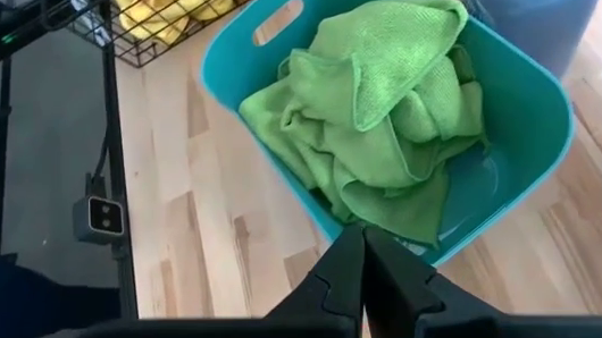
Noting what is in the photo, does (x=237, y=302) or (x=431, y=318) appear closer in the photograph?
(x=431, y=318)

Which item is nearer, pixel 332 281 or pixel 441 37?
pixel 332 281

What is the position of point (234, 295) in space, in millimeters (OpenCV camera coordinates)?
(-68, 132, 386)

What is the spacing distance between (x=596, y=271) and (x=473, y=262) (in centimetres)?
9.3

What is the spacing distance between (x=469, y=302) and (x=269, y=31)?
47.9 cm

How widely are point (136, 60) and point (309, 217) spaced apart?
381 millimetres

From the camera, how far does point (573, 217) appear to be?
291 mm

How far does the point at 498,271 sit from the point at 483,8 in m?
0.212

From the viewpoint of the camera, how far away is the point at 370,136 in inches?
11.25

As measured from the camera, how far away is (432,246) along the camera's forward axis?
31.0cm

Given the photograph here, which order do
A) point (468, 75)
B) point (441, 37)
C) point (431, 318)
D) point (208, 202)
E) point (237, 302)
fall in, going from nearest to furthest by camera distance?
point (431, 318)
point (441, 37)
point (468, 75)
point (237, 302)
point (208, 202)

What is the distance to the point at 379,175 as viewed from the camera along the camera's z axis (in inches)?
11.64

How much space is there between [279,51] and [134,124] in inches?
10.16

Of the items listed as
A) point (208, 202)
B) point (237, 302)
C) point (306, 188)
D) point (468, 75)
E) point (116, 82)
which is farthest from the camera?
point (116, 82)

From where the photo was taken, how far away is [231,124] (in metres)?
0.464

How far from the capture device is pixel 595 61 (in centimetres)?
32.5

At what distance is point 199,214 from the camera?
1.433 feet

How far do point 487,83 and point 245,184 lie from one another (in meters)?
0.269

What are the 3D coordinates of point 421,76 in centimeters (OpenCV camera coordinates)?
(8.4, -6.4, 25.2)

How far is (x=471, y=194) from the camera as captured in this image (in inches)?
12.71

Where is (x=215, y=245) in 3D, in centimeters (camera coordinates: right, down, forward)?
(-9.4, 8.5, 41.5)

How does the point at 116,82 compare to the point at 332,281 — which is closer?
the point at 332,281

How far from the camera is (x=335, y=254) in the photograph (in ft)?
0.275
